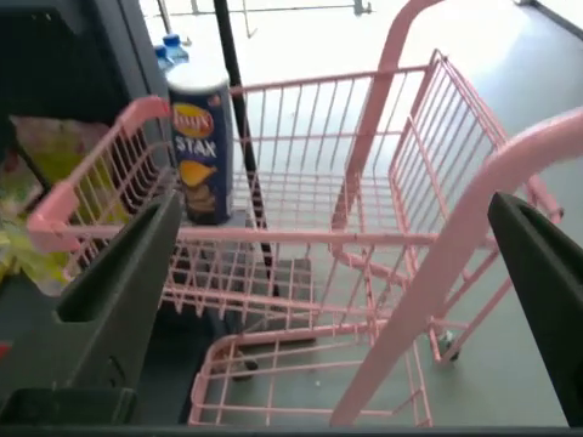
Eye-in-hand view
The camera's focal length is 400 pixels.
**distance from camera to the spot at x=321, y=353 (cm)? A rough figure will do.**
104

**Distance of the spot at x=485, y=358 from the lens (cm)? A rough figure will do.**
100

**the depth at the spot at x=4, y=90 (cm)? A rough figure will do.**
61

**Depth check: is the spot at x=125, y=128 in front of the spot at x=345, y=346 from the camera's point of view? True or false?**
true

